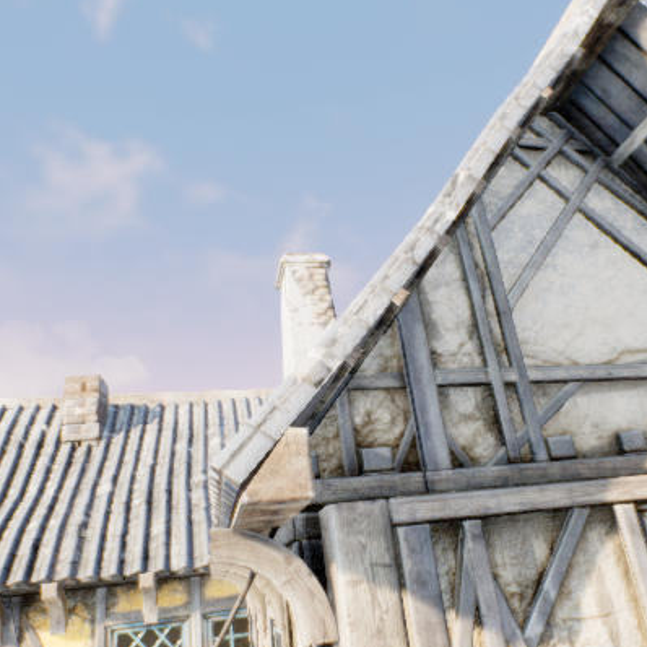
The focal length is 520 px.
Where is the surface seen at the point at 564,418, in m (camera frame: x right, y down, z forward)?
(1.41, 0.57, 2.99)

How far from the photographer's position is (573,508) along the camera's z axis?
2.60 metres

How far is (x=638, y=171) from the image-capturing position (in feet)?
13.0

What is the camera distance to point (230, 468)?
5.28ft

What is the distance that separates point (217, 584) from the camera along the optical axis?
606 cm

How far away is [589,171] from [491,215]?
1001 millimetres

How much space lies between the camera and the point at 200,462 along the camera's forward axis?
24.7 ft

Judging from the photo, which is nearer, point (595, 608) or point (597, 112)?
point (595, 608)

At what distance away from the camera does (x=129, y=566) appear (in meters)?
5.61

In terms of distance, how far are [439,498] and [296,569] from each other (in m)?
0.77

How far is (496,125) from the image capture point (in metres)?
2.69

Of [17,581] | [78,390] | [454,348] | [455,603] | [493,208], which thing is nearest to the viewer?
[455,603]

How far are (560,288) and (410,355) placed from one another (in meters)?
1.23

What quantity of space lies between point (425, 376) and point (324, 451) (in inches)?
28.5

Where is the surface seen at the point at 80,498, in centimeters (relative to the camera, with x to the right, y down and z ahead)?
(-323, 235, 665)

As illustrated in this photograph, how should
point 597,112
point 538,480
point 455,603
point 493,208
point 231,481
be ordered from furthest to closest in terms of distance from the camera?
point 597,112, point 493,208, point 538,480, point 455,603, point 231,481

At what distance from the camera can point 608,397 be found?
3.12 m

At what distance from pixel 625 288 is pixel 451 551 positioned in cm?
226

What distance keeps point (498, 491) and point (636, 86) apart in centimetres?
292

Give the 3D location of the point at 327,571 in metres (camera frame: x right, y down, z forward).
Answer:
(0.02, 1.23, 2.40)

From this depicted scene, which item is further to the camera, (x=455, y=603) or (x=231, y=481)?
(x=455, y=603)

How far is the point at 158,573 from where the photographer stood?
557 cm

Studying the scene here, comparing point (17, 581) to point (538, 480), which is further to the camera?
point (17, 581)
